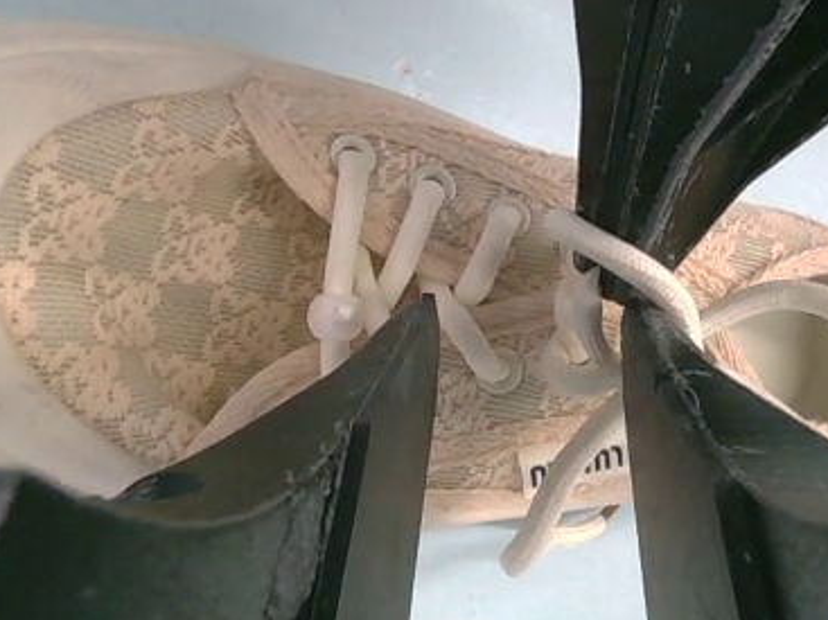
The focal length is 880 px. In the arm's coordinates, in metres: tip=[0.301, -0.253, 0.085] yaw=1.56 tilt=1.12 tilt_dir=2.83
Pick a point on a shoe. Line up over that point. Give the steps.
Shoe: at (102, 242)
Going straight down, the gripper lands at: (486, 327)
Offset right in the image ≈ -0.062 m
Offset up in the image ≈ 0.014 m
Image right, in the arm's axes = (cos(yaw), sin(yaw)) = (cos(1.56), sin(1.56)) = (0.011, 1.000)
Image up, in the arm's axes = (-sin(yaw), cos(yaw)) = (-1.000, 0.011)
Move = offset right * image right + offset up * image up = -0.062 * (0.011, 1.000) + 0.014 * (-1.000, 0.011) = (-0.015, -0.062) m
New position = tip + move = (0.301, -0.253) + (-0.015, -0.062) = (0.286, -0.315) m
Distance to move = sqrt((-0.015)^2 + (-0.062)^2) = 0.064 m
Lined up to begin with (within 0.02 m)? 0.064 >= 0.02, so no
